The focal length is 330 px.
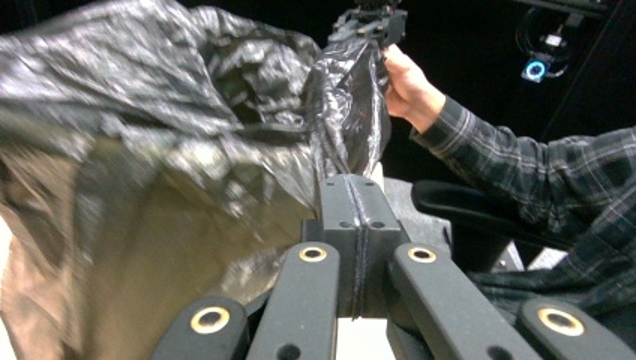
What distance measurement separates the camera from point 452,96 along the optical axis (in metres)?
1.318

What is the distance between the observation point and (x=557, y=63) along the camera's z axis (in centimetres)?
114.9

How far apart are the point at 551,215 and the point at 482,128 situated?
0.166m

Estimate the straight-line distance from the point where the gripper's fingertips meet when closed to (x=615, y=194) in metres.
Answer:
0.467

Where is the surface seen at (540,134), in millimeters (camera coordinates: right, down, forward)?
(830, -172, 1205)

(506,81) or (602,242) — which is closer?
(602,242)

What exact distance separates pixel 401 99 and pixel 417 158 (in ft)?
3.541

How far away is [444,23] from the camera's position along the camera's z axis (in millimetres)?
1189

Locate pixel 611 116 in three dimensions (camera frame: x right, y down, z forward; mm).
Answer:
(964, -211, 1063)

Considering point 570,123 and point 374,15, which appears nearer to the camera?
point 374,15

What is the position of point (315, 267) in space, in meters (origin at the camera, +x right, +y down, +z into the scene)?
(-0.001, 0.018, 0.067)

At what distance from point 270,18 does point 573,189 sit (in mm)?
1183

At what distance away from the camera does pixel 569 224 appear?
45.7 cm

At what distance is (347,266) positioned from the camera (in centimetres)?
8.4

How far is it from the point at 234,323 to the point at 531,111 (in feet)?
4.870

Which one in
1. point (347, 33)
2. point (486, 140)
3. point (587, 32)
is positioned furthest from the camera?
point (587, 32)

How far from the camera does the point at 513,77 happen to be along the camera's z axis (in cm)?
124.8

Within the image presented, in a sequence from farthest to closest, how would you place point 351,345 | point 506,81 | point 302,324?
1. point 506,81
2. point 351,345
3. point 302,324

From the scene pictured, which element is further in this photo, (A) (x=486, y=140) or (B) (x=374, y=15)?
(A) (x=486, y=140)

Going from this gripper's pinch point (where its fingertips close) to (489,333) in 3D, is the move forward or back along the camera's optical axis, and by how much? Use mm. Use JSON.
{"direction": "back", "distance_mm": 63}

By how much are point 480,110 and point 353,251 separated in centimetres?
144.0

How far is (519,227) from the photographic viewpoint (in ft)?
1.618

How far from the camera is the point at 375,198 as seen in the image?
98 mm

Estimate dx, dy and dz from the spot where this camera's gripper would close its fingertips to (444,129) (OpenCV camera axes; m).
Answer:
(0.165, -0.077, 0.334)

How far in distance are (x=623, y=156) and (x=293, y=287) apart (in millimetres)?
511

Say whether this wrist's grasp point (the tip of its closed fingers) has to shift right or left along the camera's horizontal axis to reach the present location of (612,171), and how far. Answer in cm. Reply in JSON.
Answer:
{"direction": "right", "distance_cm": 36.1}

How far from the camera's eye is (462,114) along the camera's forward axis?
1.475ft
